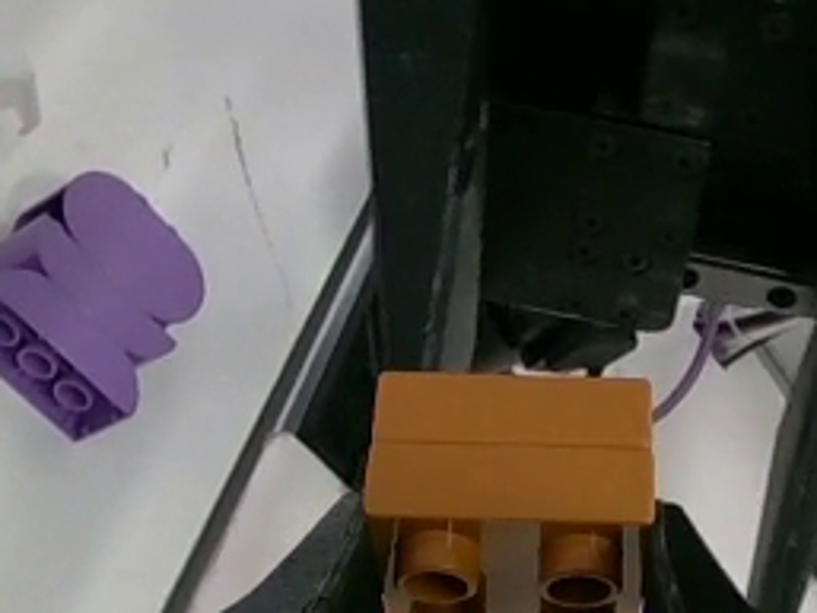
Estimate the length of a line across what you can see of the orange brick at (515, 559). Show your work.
Real size ≈ 2.7 cm
Edge pixels: (383, 556), (638, 563)
Size in pixels = √((638 - 383)² + (563 - 556)²) = 255 px
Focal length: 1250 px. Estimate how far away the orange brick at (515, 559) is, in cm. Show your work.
Distance = focal length · real size / size in pixels = 1250 · 2.7 / 255 = 13.2 cm
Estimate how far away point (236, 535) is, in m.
0.472
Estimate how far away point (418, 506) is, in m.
0.131
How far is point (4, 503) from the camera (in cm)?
40.1
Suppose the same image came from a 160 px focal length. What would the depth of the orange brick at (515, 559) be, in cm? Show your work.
Distance = focal length · real size / size in pixels = 160 · 2.7 / 255 = 1.7 cm
